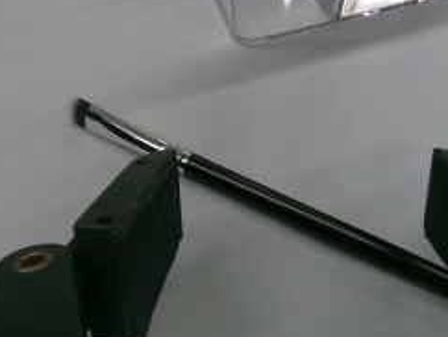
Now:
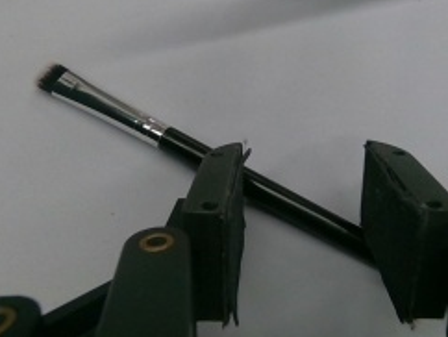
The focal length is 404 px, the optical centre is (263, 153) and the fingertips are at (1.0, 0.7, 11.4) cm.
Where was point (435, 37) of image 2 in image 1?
[421, 79]
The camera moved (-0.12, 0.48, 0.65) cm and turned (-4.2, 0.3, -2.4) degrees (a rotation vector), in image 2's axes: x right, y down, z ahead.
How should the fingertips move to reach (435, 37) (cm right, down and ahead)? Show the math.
In image 1: (421, 79)
Lens distortion: small
Without the rotation = (421, 79) rotated by (4.2, -0.3, 2.4) degrees = (425, 55)
Shift in y = 55 - 37 = 18 px
Pixels from centre = 55 - 153 = -98 px
Depth = (focal length * move down - pixels from centre * move ahead) / shift = (404 * 0.48 - (-98) * 0.65) / 18 = (193.92 - (-63.7)) / 18 = 257.62 / 18 = 14.3 cm
Right of the camera = (x - centre x) * depth / focal length = (435 - 263) * 14.3 / 404 = 6.1 cm
Down from the camera = (y - centre y) * depth / focal length = (37 - 153) * 14.3 / 404 = -4.1 cm
From the fingertips = (right, down, depth) - fingertips = (6.1, -4.1, 14.3) - (1.0, 0.7, 11.4) = (5.1, -4.8, 2.9) cm
If I closed now, would that point be between the fingertips? no
